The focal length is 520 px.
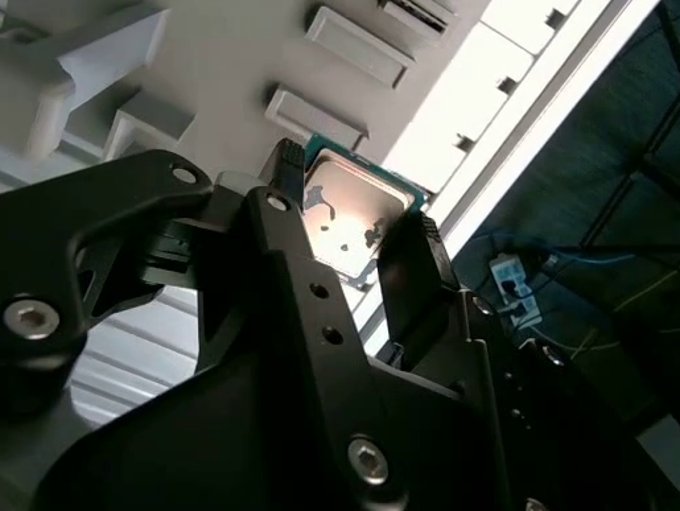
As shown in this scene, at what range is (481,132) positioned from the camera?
0.31 meters

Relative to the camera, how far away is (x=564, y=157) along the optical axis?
120.0cm

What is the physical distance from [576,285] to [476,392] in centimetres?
140.6

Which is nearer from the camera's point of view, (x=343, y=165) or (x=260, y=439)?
(x=260, y=439)

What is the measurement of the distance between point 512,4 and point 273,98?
13.6 cm

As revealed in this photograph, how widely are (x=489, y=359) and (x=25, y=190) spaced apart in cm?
8.6

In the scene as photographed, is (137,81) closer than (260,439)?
No

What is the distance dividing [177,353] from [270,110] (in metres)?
0.21

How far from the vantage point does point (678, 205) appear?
124.3 cm

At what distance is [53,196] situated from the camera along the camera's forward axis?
0.08 meters

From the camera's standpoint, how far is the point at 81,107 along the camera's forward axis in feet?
0.96

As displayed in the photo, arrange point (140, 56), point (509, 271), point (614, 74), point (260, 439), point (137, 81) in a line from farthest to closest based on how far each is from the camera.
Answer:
point (509, 271), point (614, 74), point (137, 81), point (140, 56), point (260, 439)

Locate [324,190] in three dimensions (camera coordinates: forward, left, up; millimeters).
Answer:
(146, 4, 18)

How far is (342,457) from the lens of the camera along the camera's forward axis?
0.06 meters

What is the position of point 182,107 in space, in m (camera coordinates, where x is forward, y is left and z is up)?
(0.292, 0.089, 0.084)

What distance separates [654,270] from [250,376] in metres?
1.52

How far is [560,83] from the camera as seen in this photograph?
0.965 feet

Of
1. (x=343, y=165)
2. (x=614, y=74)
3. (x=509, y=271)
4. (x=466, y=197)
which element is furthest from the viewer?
(x=509, y=271)

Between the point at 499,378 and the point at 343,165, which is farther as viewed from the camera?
the point at 343,165

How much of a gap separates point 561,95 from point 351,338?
269 millimetres

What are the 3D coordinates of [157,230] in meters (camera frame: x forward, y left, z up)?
(0.100, 0.035, 0.005)

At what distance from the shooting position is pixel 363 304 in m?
0.38

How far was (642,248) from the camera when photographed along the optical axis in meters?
1.07
